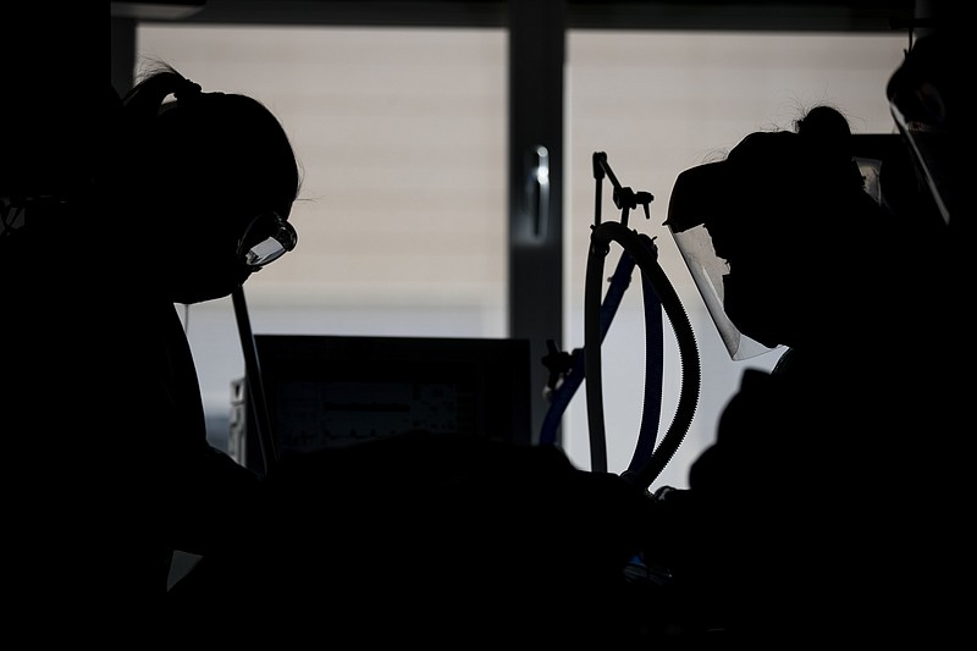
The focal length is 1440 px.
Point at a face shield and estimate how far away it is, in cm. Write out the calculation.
Pixel: (704, 250)
Endpoints: (686, 170), (735, 358)
Apparent size = √((735 - 686)² + (358 - 170)²) = 194 px
Actual size ≈ 22.8 cm
Distance from the camera = focal length · actual size / apparent size = 1440 · 22.8 / 194 = 169.2 cm
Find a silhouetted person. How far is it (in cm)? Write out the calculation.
Pixel: (827, 410)
Endpoints: (812, 110), (827, 641)
Apparent size = √((827 - 812)² + (641 - 110)²) = 531 px
Actual size ≈ 51.6 cm
Distance from the camera = focal length · actual size / apparent size = 1440 · 51.6 / 531 = 139.9 cm
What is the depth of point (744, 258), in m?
1.541
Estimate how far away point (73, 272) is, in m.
1.435
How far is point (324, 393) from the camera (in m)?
2.003
